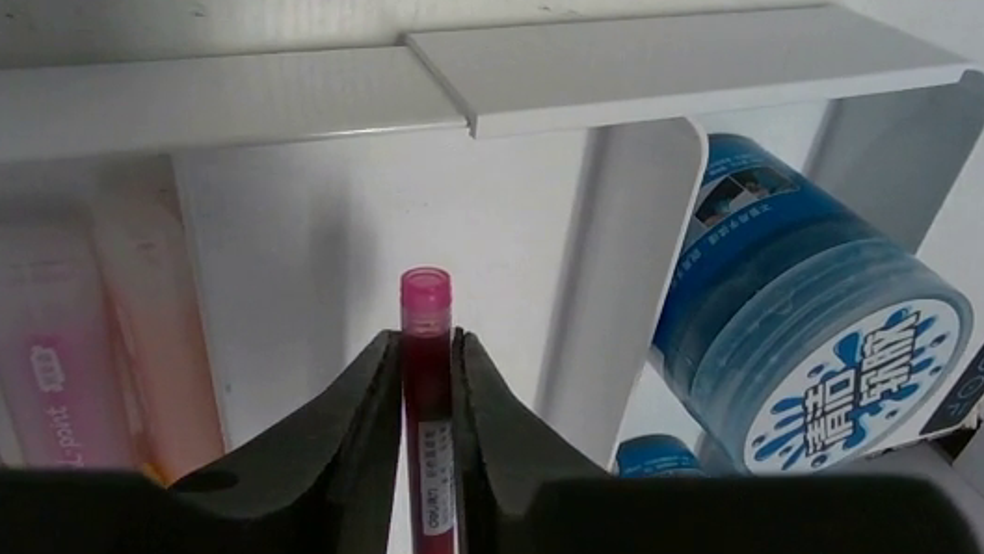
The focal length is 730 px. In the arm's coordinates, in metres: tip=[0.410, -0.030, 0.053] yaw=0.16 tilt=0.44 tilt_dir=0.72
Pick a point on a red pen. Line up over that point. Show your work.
Red pen: pixel (425, 283)
Spot straight below the gripper: (370, 240)
Gap right in the picture ≈ -0.001 m
Gap up in the picture ≈ 0.019 m, ignoring height (the point only appears below the landing spot because of the viewpoint)
Picture right, in the arm's axes = (cos(yaw), sin(yaw)) = (cos(0.16), sin(0.16)) = (0.987, 0.159)
Picture up, in the arm's axes = (-sin(yaw), cos(yaw)) = (-0.159, 0.987)
Move = gap right × picture right + gap up × picture up = -0.001 × (0.987, 0.159) + 0.019 × (-0.159, 0.987) = (-0.004, 0.019) m
New position = tip + move = (0.410, -0.030) + (-0.004, 0.019) = (0.406, -0.011) m
Distance to move = √((-0.004)² + 0.019²) = 0.019 m
Lined up before the move (within 0.02 m)? 0.019 < 0.02, so yes
